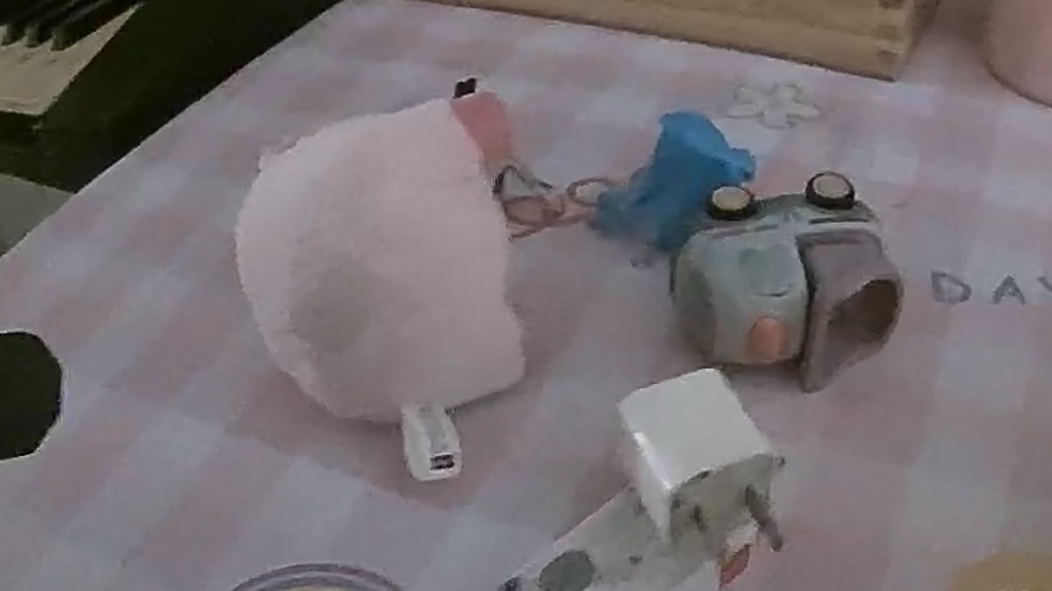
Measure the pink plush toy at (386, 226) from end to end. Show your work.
Actual size ≈ 8.2 cm
Opposite edges: (335, 122), (473, 404)
Apparent size = √((473 − 335)² + (404 − 122)²) = 314 px
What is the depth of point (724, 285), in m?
0.273
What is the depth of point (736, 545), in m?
0.237
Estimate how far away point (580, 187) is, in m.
0.366
